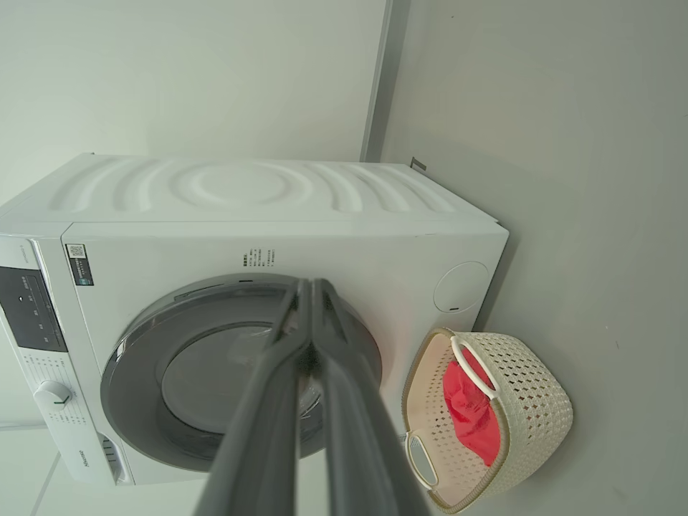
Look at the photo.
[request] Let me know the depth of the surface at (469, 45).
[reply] 682 millimetres from the camera.
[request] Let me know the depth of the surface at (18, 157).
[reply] 742 millimetres from the camera.
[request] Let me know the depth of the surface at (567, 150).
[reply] 478 millimetres from the camera.
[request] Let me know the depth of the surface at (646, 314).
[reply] 368 millimetres from the camera.
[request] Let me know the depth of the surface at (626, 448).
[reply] 363 millimetres from the camera.
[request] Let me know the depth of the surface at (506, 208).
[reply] 573 millimetres from the camera.
